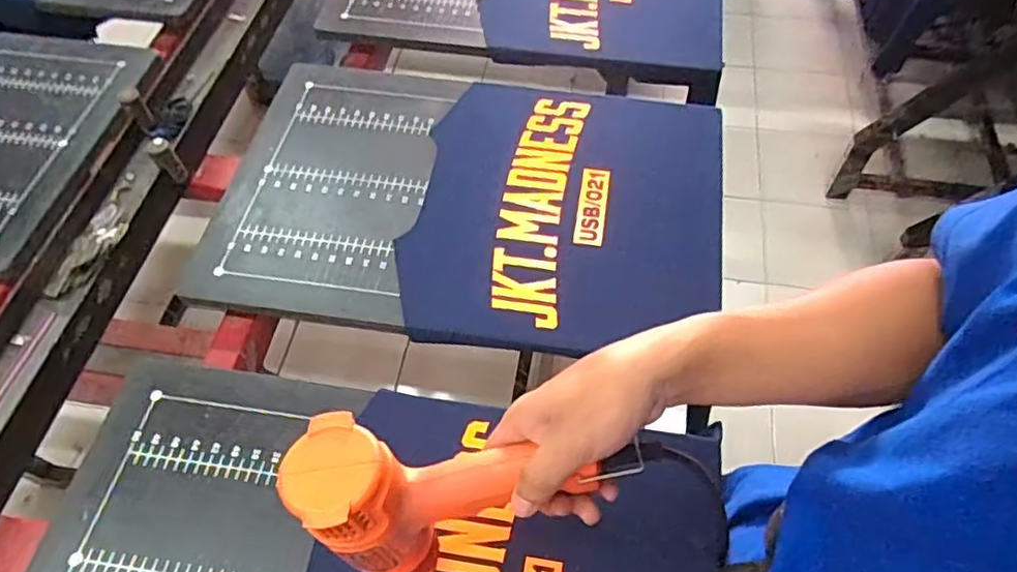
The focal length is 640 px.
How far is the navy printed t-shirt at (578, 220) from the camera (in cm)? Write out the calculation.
Endpoints: (394, 243), (721, 243)
Real size ≈ 39.5 cm
Size in the image = 721 - 394 = 327 px
Depth = focal length · real size / size in the image = 640 · 39.5 / 327 = 77.3 cm
